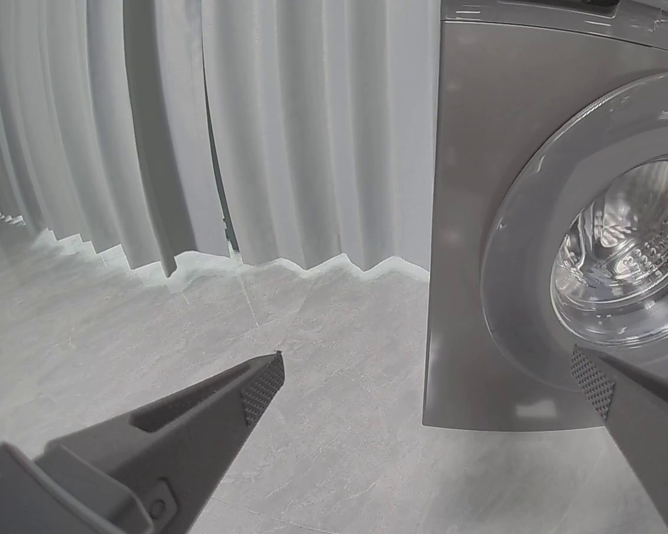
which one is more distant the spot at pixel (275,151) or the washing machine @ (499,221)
the spot at pixel (275,151)
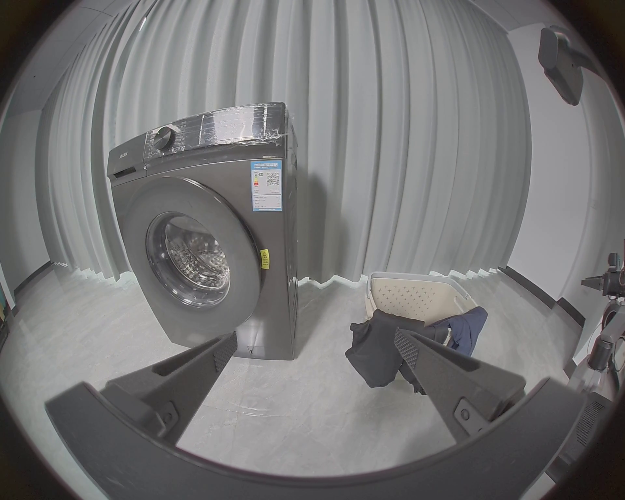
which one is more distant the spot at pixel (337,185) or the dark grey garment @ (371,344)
the spot at pixel (337,185)
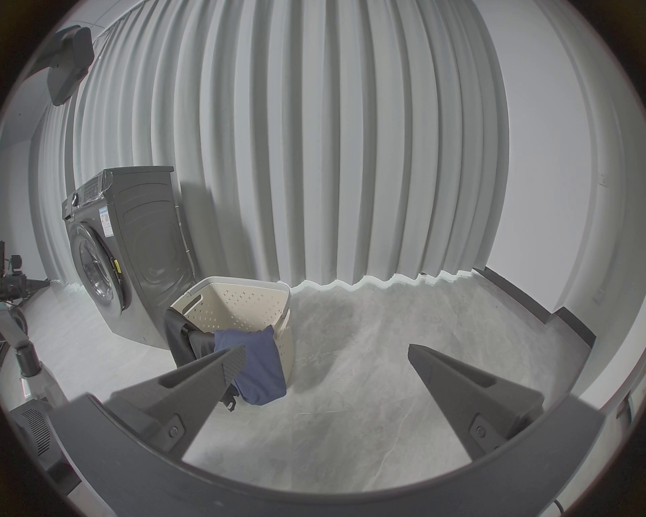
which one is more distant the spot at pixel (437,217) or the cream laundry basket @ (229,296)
the spot at pixel (437,217)
